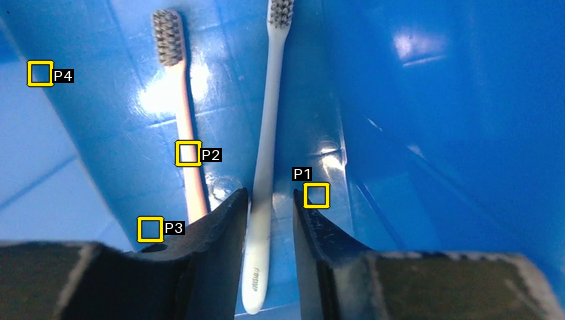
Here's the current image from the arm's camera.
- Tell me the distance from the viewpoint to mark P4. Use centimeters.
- Looks like 12.1 cm.
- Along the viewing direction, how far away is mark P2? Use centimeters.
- Close to 13.9 cm.
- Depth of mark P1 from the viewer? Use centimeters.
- 15.5 cm.
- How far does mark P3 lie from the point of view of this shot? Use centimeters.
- It's roughly 15.6 cm from the lens.
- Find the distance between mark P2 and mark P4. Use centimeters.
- Straight line: 6.9 cm.
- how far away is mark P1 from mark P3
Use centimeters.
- roughly 9.2 cm
